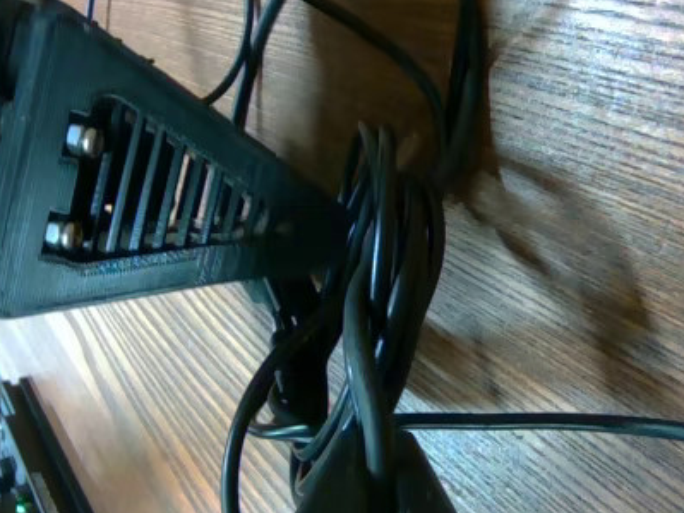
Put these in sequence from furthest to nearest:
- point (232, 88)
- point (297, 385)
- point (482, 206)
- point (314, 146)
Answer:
point (232, 88) > point (314, 146) > point (297, 385) > point (482, 206)

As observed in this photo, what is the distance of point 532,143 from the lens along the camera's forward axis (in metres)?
0.129

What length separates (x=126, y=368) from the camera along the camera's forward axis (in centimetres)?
33.1

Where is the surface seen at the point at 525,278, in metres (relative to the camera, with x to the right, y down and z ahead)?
(0.045, 0.005, 0.132)

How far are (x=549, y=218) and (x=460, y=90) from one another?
0.041m

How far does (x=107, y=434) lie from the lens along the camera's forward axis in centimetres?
36.2

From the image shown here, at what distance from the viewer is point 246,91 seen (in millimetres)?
217

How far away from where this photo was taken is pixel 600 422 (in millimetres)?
118

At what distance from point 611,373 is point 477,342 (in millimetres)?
35

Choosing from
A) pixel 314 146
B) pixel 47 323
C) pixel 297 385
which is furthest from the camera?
pixel 47 323

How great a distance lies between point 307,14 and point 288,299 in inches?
3.83

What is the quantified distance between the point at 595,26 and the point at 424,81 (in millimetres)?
47

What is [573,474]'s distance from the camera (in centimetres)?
12.6

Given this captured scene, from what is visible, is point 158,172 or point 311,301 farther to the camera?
point 311,301

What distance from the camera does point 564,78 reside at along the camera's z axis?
0.399 feet

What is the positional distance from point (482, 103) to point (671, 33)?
0.148ft

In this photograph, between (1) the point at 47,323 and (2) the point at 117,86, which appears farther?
(1) the point at 47,323

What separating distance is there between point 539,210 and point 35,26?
0.114m

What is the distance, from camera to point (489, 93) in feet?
0.449

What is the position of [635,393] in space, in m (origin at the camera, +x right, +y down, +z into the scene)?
(0.063, 0.029, 0.114)

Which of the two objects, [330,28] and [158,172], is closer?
[158,172]

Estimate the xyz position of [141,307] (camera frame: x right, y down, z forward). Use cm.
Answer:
(-10.8, 2.8, 30.9)

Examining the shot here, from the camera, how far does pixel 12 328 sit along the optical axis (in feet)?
1.764
